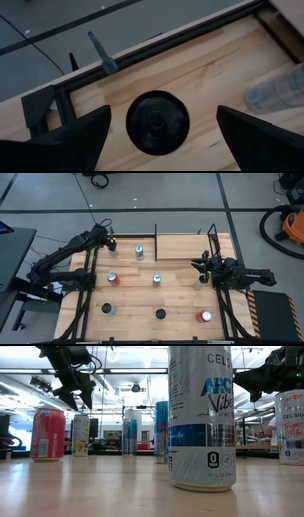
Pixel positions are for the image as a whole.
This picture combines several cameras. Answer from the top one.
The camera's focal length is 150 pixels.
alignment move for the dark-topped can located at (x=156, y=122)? left 0.007 meters and down 0.014 meters
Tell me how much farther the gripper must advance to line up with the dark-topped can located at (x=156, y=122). 0.010 meters
